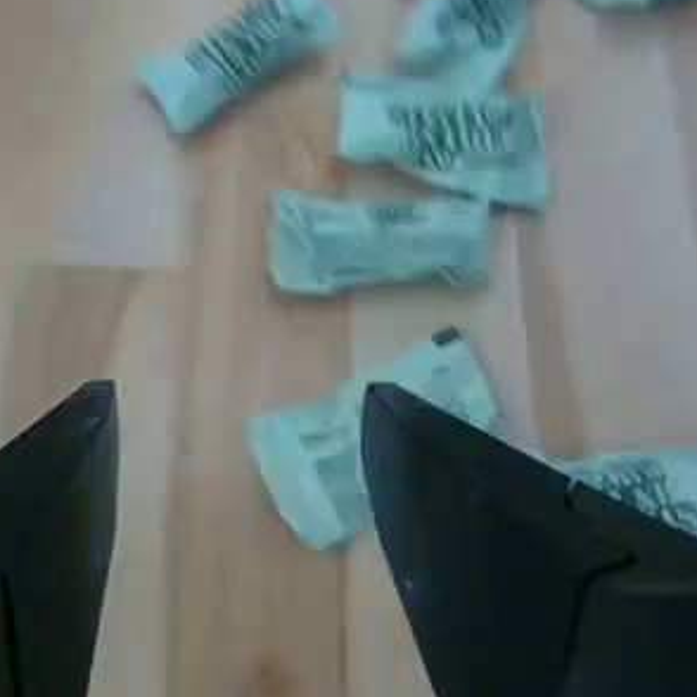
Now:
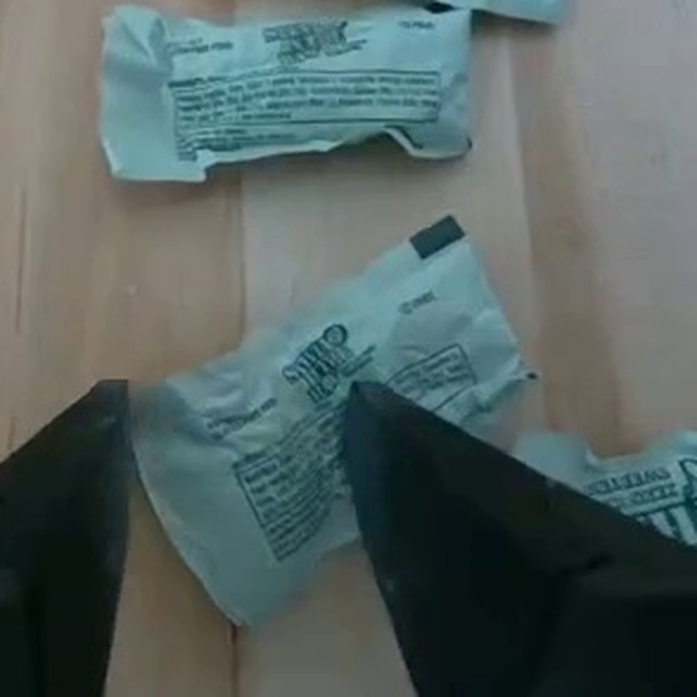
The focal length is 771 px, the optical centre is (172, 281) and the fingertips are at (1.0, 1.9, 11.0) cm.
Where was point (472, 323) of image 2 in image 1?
[468, 386]
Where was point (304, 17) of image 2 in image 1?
[389, 200]
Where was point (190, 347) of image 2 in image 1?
[316, 392]
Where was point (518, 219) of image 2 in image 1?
[517, 325]
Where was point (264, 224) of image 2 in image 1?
[363, 321]
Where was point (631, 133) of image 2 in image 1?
[589, 276]
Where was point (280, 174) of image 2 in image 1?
[375, 293]
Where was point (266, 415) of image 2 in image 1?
[353, 434]
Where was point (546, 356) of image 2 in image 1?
[534, 405]
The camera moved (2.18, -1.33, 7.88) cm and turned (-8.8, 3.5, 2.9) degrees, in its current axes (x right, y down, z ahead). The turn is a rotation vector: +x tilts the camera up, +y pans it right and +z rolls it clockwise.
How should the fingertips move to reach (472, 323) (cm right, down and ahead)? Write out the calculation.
In image 1: (468, 386)
Lens distortion: small
Without the rotation = (468, 386) rotated by (8.8, -3.5, -2.9) degrees = (415, 253)
Disparity in y = 253 - 323 = -70 px
Pixels from centre = 253 - 281 = -28 px
Depth = (focal length * move down - pixels from centre * move ahead) / disparity = (771 * (-1.33) - (-28) * 7.88) / (-70) = (-1025.43 - (-220.64)) / (-70) = -804.79 / (-70) = 11.5 cm
Right of the camera = (x - centre x) * depth / focal length = (472 - 172) * 11.5 / 771 = 4.5 cm
Down from the camera = (y - centre y) * depth / focal length = (323 - 281) * 11.5 / 771 = 0.6 cm
Offset = (right, down, depth) - fingertips = (4.5, 0.6, 11.5) - (1.0, 1.9, 11.0) = (3.5, -1.3, 0.5) cm
If I closed now, would that point be between the fingertips? maybe
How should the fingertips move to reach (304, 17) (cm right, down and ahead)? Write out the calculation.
In image 1: (389, 200)
Lens distortion: small
Without the rotation = (389, 200) rotated by (8.8, -3.5, -2.9) degrees = (337, 70)
Disparity in y = 70 - 17 = 53 px
Pixels from centre = 70 - 281 = -211 px
Depth = (focal length * move down - pixels from centre * move ahead) / disparity = (771 * (-1.33) - (-211) * 7.88) / 53 = (-1025.43 - (-1662.68)) / 53 = 637.25 / 53 = 12.0 cm
Right of the camera = (x - centre x) * depth / focal length = (304 - 172) * 12.0 / 771 = 2.1 cm
Down from the camera = (y - centre y) * depth / focal length = (17 - 281) * 12.0 / 771 = -4.1 cm
Offset = (right, down, depth) - fingertips = (2.1, -4.1, 12.0) - (1.0, 1.9, 11.0) = (1.1, -6.0, 1.0) cm
If I closed now, would that point be between the fingertips? no
